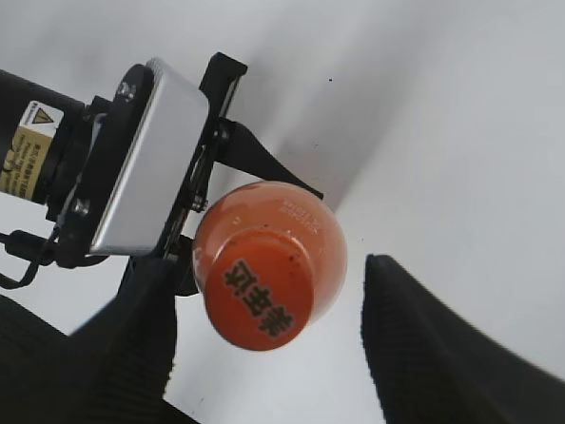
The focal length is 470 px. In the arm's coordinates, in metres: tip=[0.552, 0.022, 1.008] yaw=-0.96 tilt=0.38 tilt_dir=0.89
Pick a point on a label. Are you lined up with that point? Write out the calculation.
Label: pixel (41, 120)
Going straight down, the gripper lands at: (271, 289)
Error right in the image ≈ -0.113 m
Error up in the image ≈ 0.055 m
Image right, in the arm's axes = (cos(yaw), sin(yaw)) = (cos(-0.96), sin(-0.96)) = (0.574, -0.819)
Image up, in the arm's axes = (-sin(yaw), cos(yaw)) = (0.819, 0.574)
Move = error right · image right + error up · image up = -0.113 · (0.574, -0.819) + 0.055 · (0.819, 0.574) = (-0.020, 0.124) m
New position = tip + move = (0.552, 0.022) + (-0.020, 0.124) = (0.532, 0.146) m
Distance to move = √((-0.020)² + 0.124²) = 0.126 m
Lined up (within 0.02 m)? 0.126 ≥ 0.02, so no
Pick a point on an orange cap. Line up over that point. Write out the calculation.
Orange cap: pixel (259, 284)
Going straight down, the gripper lands at: (271, 289)
Error right in the image ≈ -0.002 m
Error up in the image ≈ 0.002 m
Image right, in the arm's axes = (cos(yaw), sin(yaw)) = (cos(-0.96), sin(-0.96)) = (0.574, -0.819)
Image up, in the arm's axes = (-sin(yaw), cos(yaw)) = (0.819, 0.574)
Move = error right · image right + error up · image up = -0.002 · (0.574, -0.819) + 0.002 · (0.819, 0.574) = (0.000, 0.003) m
New position = tip + move = (0.552, 0.022) + (0.000, 0.003) = (0.552, 0.025) m
Distance to move = √(0.000² + 0.003²) = 0.003 m
Lined up before the move (within 0.02 m)? 0.003 < 0.02, so yes
